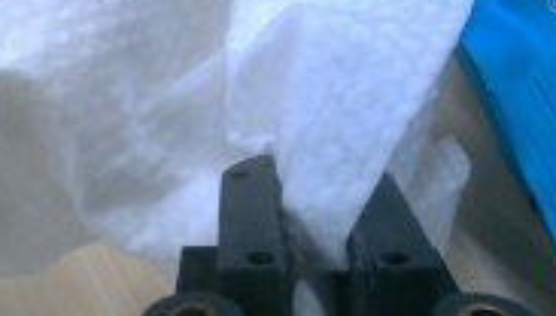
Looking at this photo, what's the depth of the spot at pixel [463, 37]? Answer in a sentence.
The spot at pixel [463, 37] appears at a camera distance of 12.6 centimeters.
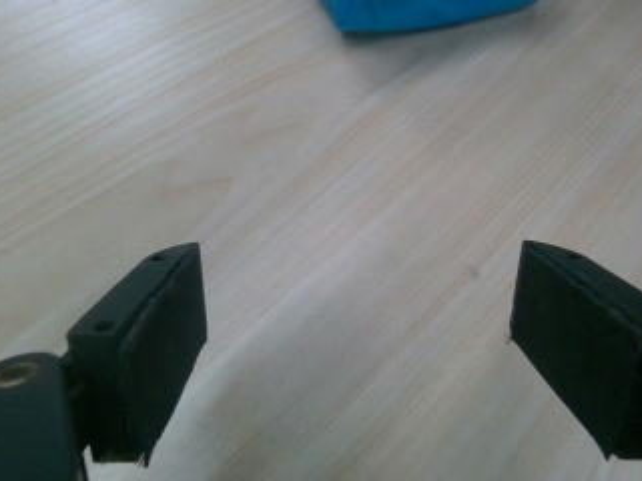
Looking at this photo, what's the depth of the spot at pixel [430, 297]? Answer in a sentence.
The spot at pixel [430, 297] appears at a camera distance of 14.9 centimeters.
